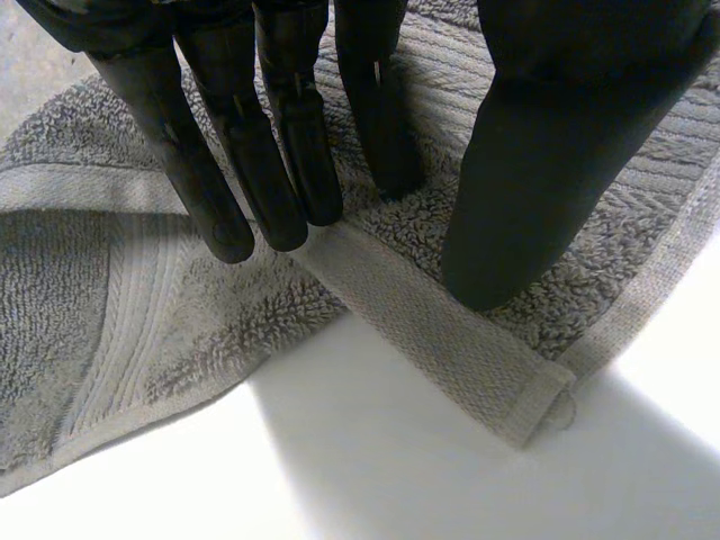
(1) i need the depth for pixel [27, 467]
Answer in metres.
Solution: 0.141
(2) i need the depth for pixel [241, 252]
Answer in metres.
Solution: 0.133
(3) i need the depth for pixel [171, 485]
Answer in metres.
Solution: 0.128
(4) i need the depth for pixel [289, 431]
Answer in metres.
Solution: 0.130
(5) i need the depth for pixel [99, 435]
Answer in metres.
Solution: 0.142
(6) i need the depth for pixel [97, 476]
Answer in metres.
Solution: 0.135
